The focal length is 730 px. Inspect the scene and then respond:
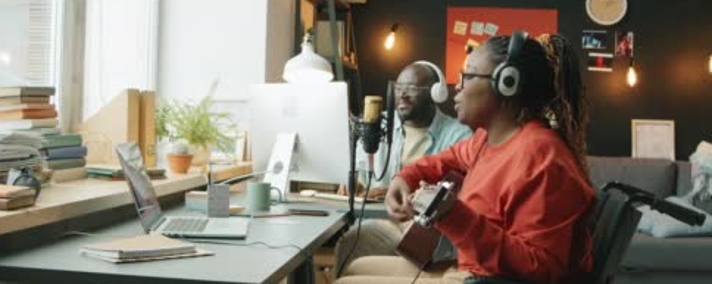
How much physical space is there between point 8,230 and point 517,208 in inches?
43.7

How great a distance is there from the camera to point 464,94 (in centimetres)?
189

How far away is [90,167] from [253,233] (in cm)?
91

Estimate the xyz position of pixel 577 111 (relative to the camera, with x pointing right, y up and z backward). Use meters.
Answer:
(0.55, 0.08, -1.83)

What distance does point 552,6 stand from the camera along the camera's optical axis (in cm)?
543

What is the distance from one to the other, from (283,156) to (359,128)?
296 millimetres

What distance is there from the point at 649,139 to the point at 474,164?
12.6ft

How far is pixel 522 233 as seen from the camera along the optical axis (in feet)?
5.13

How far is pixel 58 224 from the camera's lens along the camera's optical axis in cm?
200

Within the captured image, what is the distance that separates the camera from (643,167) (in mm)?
4874

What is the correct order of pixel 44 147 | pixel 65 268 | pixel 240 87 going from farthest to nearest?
pixel 240 87 > pixel 44 147 > pixel 65 268

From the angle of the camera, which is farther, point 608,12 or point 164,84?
point 608,12

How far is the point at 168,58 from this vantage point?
3939 millimetres

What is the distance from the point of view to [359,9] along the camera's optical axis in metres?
5.51

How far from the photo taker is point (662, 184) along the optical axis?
15.8 feet

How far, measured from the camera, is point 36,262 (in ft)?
4.83

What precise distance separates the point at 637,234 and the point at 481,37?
1.88 meters

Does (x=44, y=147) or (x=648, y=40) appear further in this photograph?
(x=648, y=40)

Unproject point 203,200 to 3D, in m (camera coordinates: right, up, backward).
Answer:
(-0.51, -0.20, -2.46)

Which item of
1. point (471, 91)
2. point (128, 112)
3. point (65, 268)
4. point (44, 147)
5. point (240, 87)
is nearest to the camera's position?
point (65, 268)

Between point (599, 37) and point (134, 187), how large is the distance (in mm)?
4328

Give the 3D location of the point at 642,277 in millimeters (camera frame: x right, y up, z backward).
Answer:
(1568, -742, -4040)

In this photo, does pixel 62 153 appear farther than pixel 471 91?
Yes
